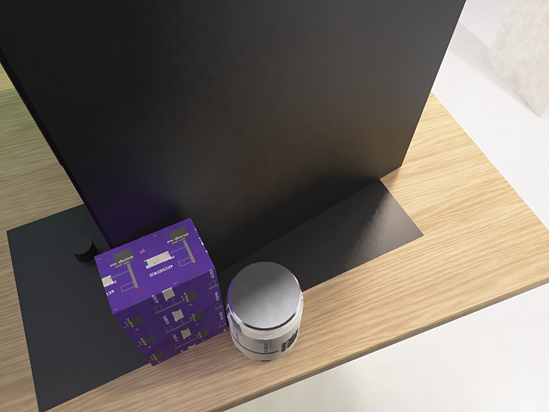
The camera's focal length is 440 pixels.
How far does the point at (322,207) sit from the box at (164,291)?
[A] 55.2 cm [B] 30.7 cm
B
How far do you reckon the cylinder at (83,248) is from the jar at (264,310)?
[A] 14.2 cm [B] 28.4 cm [C] 20.1 cm
B
What is the distance between the point at (276,64) and the point at (264,358), measured point to point?
[A] 33.2 cm [B] 105.6 cm [C] 59.2 cm
A
Is the gap between the camera and the jar at (264,310) smaller than 30 cm?
[A] Yes [B] No
B
